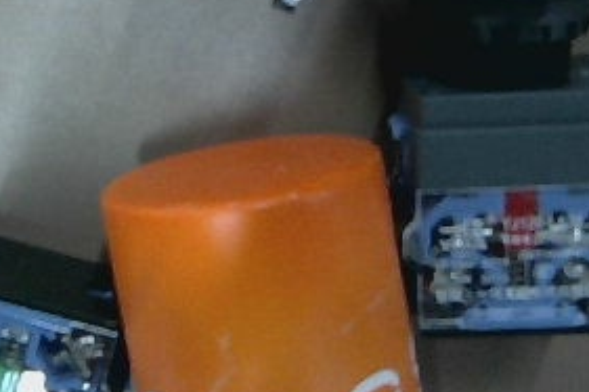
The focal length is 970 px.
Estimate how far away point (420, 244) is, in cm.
15.2
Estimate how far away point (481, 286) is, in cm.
15.2
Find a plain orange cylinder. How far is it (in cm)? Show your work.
Location: (254, 248)
Edges: (140, 391), (411, 345)
Apparent size = sqrt((411 - 140)**2 + (391 - 345)**2) = 275 px
Physical size ~ 4.1 cm
Depth = focal length * physical size / apparent size = 970 * 4.1 / 275 = 14.5 cm
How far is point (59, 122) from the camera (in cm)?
18.2
